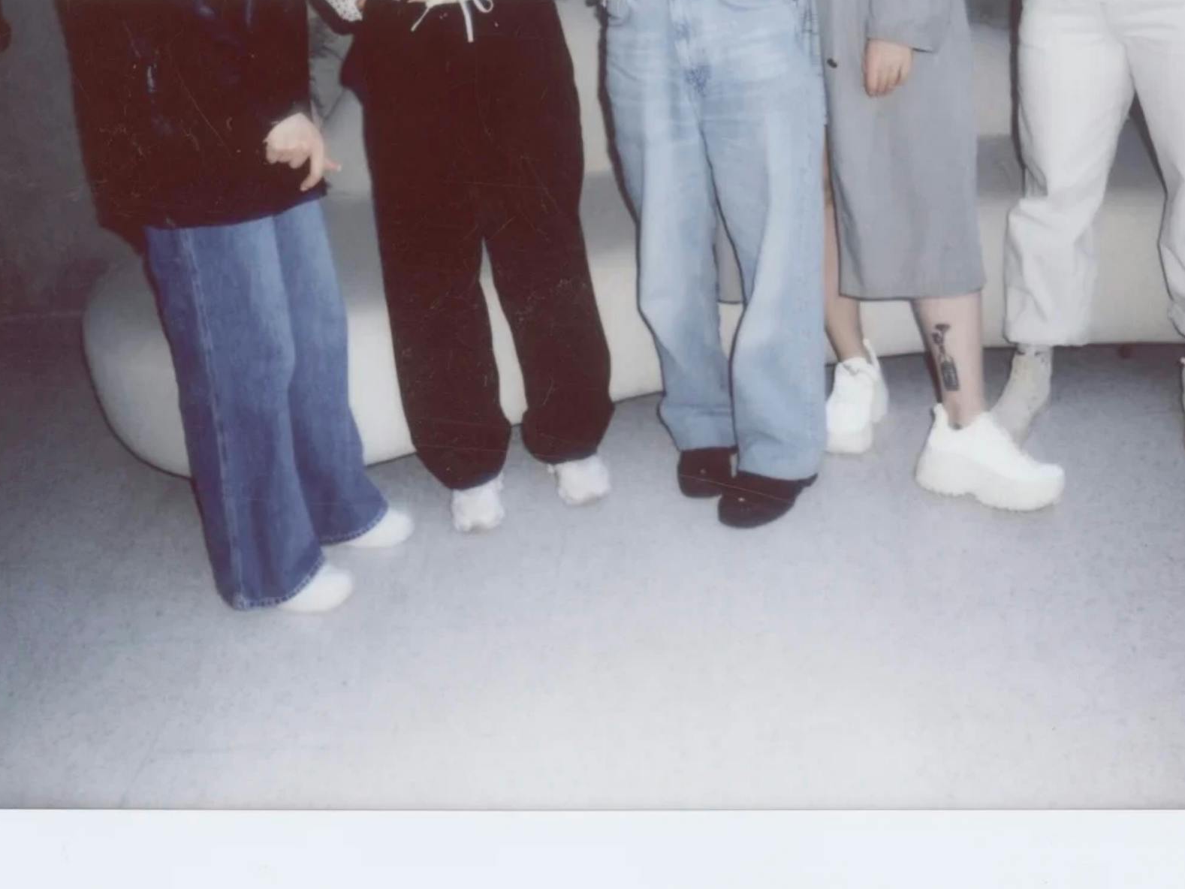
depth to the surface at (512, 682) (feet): 8.6
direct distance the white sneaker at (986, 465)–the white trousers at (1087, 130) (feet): 2.2
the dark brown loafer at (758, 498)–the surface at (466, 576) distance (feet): 2.0
